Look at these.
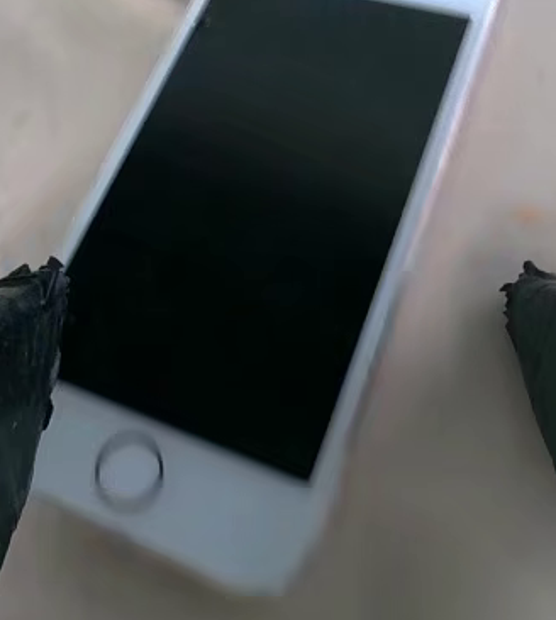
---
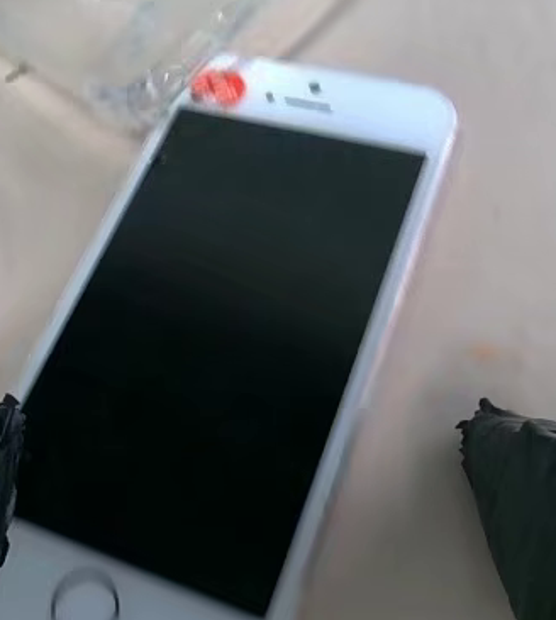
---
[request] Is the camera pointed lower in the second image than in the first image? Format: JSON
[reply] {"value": "no"}
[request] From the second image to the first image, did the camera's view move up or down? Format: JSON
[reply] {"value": "down"}
